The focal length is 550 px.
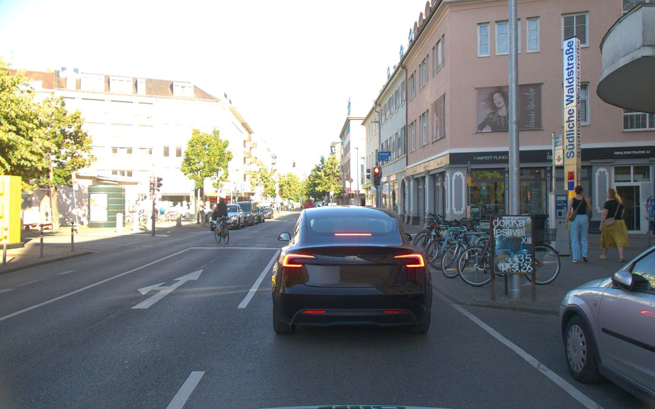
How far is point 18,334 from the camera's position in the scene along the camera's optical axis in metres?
6.67

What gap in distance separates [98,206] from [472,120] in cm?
2429

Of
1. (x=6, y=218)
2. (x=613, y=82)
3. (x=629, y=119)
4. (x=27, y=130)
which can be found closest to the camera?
(x=613, y=82)

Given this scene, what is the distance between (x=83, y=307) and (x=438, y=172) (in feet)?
79.3

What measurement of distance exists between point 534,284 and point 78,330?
7478 mm

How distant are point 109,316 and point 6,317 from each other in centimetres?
148

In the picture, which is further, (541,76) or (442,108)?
(442,108)

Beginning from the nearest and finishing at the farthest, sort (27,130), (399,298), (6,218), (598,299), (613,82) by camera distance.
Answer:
(598,299) < (399,298) < (613,82) < (6,218) < (27,130)

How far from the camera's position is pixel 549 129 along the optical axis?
26.0m

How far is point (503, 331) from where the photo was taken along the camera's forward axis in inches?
260

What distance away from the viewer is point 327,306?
18.5 feet

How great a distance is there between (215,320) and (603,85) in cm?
887

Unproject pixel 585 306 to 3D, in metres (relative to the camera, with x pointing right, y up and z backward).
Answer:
(2.18, -0.87, -4.76)

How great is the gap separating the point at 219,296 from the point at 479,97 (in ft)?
69.2

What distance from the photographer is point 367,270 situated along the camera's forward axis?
5.76 meters

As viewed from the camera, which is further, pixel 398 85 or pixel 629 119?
pixel 398 85

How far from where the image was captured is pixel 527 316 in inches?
291

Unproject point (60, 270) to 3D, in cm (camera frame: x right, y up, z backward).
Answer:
(-691, -168, -1398)

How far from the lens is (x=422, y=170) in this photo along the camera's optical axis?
1347 inches

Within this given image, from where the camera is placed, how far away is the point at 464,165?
89.0 feet

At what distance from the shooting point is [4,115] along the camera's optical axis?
20.2 metres

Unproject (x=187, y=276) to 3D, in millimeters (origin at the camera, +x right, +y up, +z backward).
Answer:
(-3040, -1511, -11528)

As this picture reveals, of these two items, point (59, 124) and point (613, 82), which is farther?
point (59, 124)
